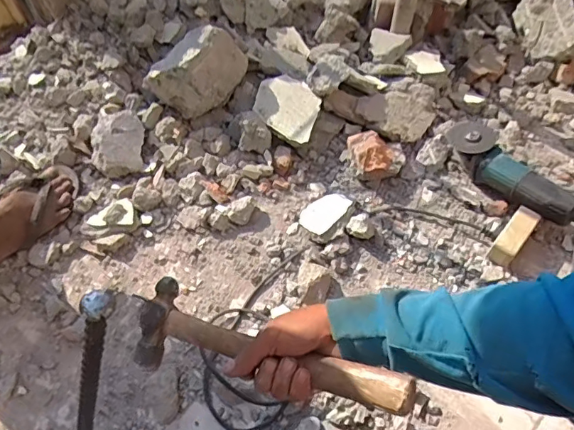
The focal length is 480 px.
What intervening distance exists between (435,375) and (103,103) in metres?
0.873

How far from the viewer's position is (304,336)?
1.430 ft

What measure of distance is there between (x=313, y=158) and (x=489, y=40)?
517 mm

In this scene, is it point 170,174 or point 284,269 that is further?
point 170,174

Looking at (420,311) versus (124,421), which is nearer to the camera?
(420,311)

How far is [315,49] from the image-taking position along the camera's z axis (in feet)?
3.416

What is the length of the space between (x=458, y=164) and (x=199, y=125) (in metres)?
0.532

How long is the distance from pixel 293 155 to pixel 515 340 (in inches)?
25.35

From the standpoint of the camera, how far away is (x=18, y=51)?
44.79 inches

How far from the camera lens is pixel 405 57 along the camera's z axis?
106.6 cm

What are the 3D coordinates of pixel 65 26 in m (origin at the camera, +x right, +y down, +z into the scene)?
(-0.504, -0.428, 1.100)

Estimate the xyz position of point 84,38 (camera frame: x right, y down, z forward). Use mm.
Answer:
(-451, -394, 1083)

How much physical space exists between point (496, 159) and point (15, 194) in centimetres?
87.4

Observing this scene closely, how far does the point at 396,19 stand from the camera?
1.076 m

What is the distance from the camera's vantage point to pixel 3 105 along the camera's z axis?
1058mm

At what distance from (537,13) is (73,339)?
46.89 inches

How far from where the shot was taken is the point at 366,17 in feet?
3.848

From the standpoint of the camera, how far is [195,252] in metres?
0.883

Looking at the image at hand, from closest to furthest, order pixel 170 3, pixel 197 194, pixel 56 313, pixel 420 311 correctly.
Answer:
pixel 420 311
pixel 56 313
pixel 197 194
pixel 170 3

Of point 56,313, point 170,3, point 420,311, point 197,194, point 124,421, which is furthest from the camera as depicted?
point 170,3

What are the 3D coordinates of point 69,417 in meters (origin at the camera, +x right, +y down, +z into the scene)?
(-0.332, 0.309, 0.740)

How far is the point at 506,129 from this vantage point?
1.018 m
